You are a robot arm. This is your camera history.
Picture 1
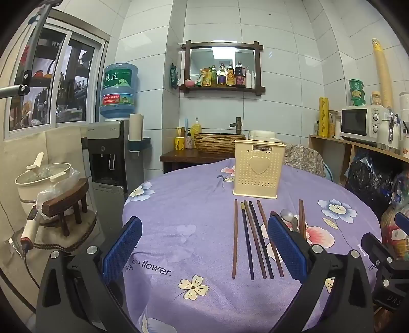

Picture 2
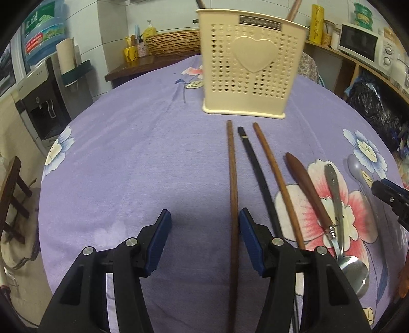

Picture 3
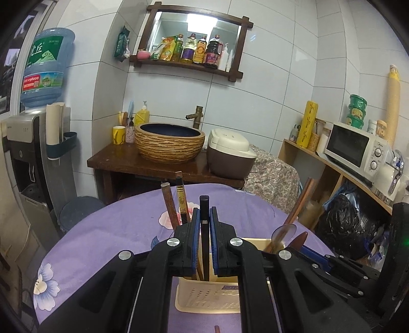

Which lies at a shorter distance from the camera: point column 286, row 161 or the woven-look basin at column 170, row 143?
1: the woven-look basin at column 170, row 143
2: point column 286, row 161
1
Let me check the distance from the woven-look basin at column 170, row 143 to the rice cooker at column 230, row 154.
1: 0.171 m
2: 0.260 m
2
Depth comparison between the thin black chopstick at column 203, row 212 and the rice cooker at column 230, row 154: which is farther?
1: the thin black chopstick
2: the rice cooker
2
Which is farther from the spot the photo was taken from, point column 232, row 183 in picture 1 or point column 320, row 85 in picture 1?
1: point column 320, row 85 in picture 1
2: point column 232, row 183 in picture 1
1
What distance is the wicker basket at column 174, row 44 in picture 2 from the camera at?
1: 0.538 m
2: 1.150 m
1
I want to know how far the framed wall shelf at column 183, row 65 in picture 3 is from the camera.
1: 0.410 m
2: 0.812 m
2
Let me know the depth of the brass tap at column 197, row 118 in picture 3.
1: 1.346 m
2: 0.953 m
2
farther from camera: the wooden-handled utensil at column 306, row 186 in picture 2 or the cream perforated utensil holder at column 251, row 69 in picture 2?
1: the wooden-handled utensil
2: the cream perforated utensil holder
2
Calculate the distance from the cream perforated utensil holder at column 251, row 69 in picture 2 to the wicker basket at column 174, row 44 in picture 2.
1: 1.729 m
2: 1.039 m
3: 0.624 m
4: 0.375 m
3
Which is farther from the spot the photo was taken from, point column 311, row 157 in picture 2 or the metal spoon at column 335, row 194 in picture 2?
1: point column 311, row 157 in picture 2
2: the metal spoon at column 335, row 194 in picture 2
1
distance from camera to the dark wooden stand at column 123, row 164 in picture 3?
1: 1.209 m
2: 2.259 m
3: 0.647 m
3
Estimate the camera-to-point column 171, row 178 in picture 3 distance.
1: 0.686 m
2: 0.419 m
1
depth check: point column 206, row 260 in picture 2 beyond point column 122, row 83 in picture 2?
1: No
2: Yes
1
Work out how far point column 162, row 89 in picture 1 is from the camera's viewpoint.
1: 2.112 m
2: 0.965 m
2
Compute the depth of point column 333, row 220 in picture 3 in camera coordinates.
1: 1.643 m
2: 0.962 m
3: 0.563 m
3
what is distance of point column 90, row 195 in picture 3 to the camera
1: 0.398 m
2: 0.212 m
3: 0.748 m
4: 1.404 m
3
